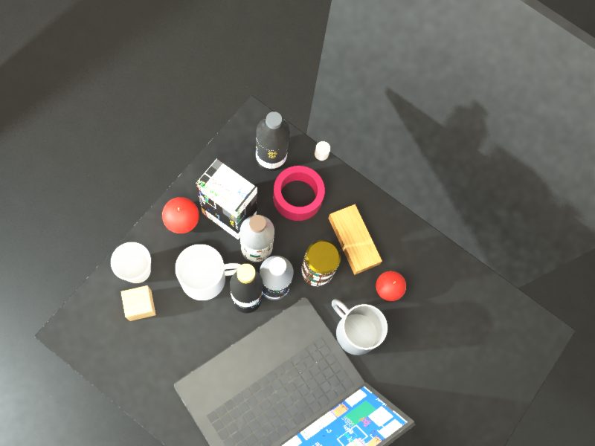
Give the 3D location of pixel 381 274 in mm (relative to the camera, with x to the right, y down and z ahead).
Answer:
(168, 104, 1315)

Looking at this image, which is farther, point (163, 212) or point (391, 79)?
point (391, 79)

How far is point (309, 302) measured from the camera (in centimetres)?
130.8

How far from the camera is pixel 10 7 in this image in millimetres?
2367

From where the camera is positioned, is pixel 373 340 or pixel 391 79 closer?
pixel 373 340

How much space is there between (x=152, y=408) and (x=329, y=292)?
1.342 ft

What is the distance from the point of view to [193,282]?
1.312 meters

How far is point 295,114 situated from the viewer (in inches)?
91.22

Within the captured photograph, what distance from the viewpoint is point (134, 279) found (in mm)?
1232

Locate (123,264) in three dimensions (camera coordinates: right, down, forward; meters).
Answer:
(-0.345, 0.083, 1.295)

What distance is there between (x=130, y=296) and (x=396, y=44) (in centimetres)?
82.3

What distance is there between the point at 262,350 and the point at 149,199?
3.478 feet

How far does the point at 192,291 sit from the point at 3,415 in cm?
108.8

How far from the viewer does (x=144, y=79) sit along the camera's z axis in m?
2.318

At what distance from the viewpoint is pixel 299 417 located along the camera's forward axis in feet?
4.070

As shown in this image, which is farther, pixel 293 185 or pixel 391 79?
pixel 391 79

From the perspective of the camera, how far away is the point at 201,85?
2327 mm
